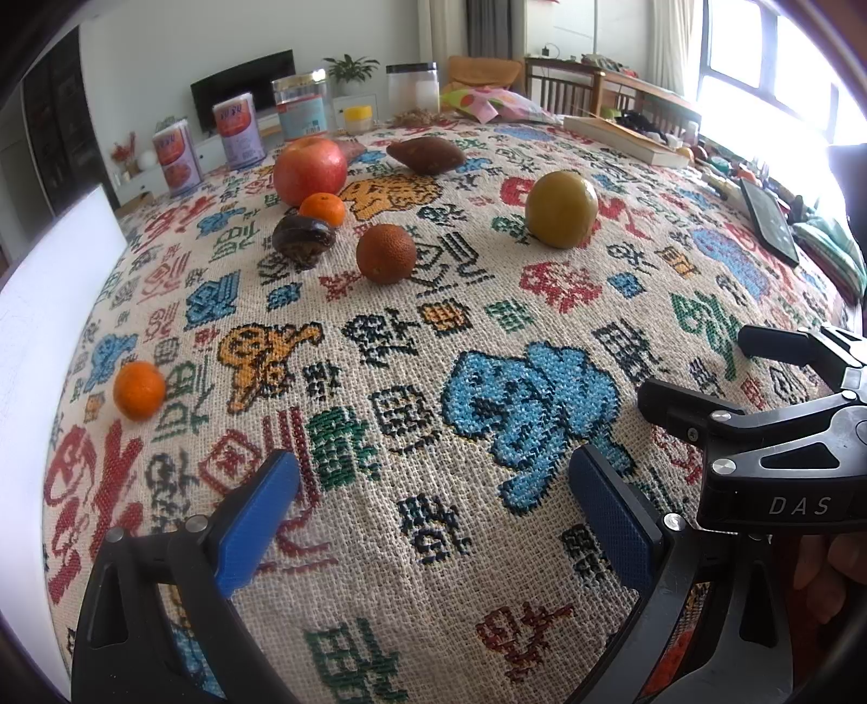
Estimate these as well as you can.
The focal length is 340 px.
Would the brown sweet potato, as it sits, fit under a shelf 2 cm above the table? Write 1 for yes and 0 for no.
0

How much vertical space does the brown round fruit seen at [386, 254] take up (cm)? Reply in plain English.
The brown round fruit seen at [386, 254] rises 2.9 cm from the table.

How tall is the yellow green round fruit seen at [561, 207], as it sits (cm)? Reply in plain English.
As it sits, the yellow green round fruit seen at [561, 207] is 4.3 cm tall.

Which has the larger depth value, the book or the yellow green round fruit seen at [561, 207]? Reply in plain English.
Comparing the book with the yellow green round fruit seen at [561, 207], the object at greater depth is the book.

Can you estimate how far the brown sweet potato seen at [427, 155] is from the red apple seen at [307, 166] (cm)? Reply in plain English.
The brown sweet potato seen at [427, 155] lies at a distance from the red apple seen at [307, 166] of about 10.9 cm.

